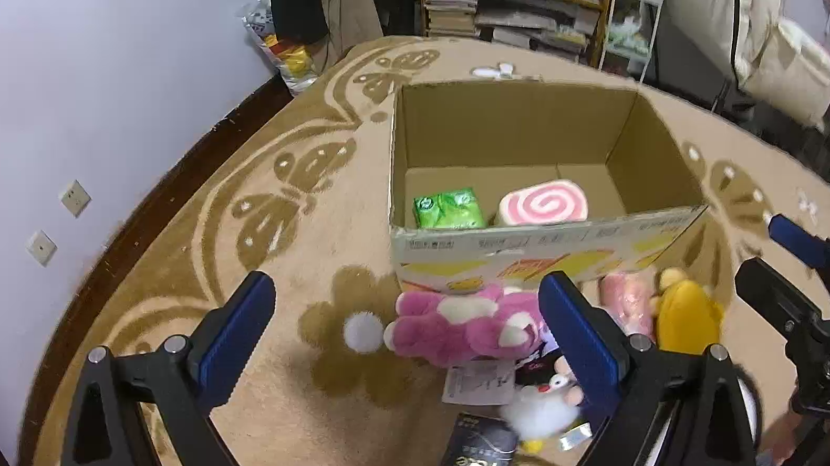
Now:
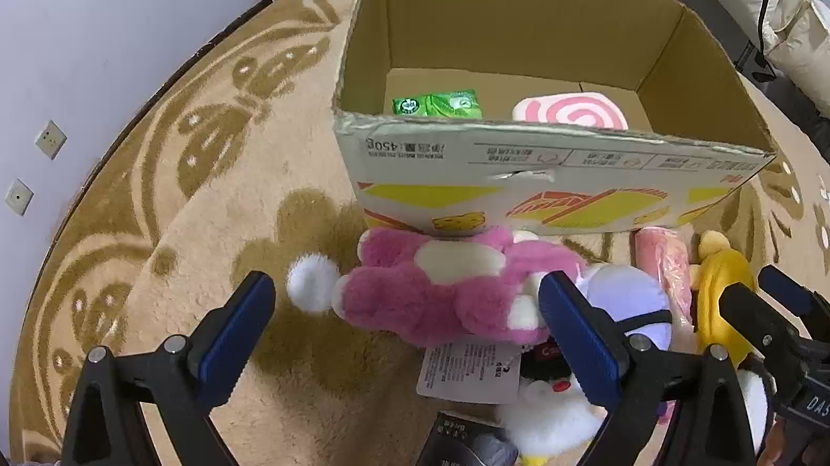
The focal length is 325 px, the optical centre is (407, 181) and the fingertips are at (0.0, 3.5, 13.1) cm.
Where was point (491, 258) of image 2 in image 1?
[487, 306]
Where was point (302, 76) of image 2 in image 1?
[338, 174]
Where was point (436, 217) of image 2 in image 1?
[449, 281]
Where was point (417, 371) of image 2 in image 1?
[442, 387]
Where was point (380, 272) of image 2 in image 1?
[415, 319]
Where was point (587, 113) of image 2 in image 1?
[554, 198]
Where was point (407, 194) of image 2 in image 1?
[431, 269]
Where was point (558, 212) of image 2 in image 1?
[533, 272]
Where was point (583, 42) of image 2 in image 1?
[555, 136]
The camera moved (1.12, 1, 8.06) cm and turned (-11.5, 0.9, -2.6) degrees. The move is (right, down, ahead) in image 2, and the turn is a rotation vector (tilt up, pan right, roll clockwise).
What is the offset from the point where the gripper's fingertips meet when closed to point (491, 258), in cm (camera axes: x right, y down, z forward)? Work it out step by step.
Match in image 1: (487, 306)
Lens distortion: too large to triangulate
Estimated depth ≈ 14.4 cm
Right of the camera ≈ 3.9 cm
Down from the camera ≈ 3.6 cm
From the fingertips = (right, down, depth) − fingertips = (3.9, 3.6, 14.4) − (0.0, 3.5, 13.1) = (3.9, 0.1, 1.3) cm
Between the fingers? maybe
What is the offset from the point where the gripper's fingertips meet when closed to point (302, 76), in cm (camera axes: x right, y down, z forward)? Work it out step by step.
Match in image 1: (338, 174)
Lens distortion: too large to triangulate
Estimated depth ≈ 26.2 cm
Right of the camera ≈ -9.1 cm
Down from the camera ≈ -9.1 cm
From the fingertips = (right, down, depth) − fingertips = (-9.1, -9.1, 26.2) − (0.0, 3.5, 13.1) = (-9.1, -12.6, 13.1) cm
Between the fingers? no
